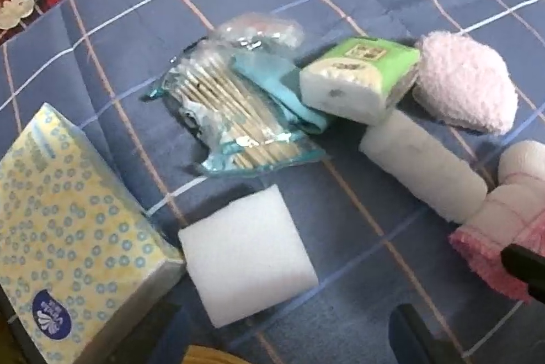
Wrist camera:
How wide is the white sponge near 247,259, so I know how far to open the claw? Roughly is fine. Reply in plain English.
The white sponge near 247,259: about 58 mm.
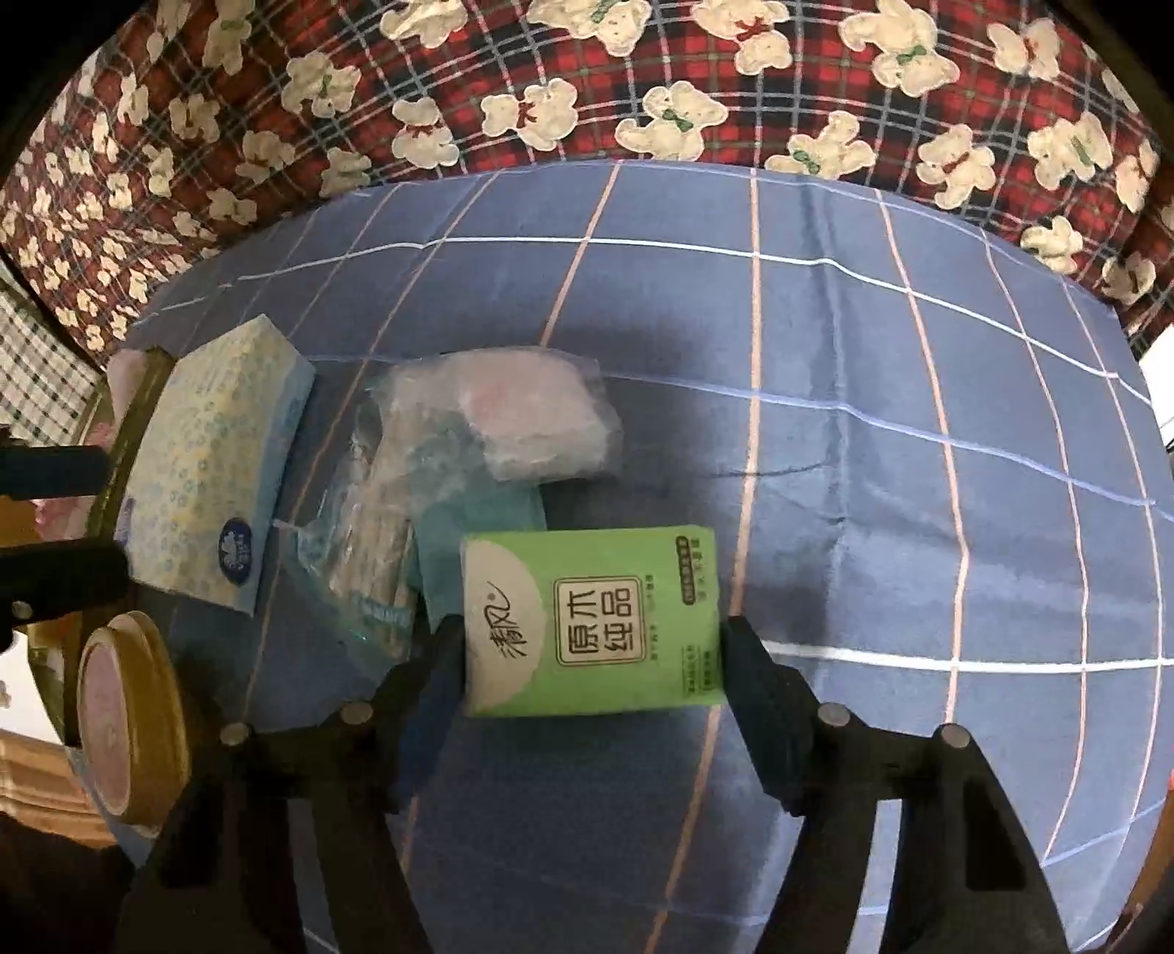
How wide is the green tissue pack, so I know how far to open the claw? Roughly is fine. Reply in plain English.
The green tissue pack: about 64 mm.
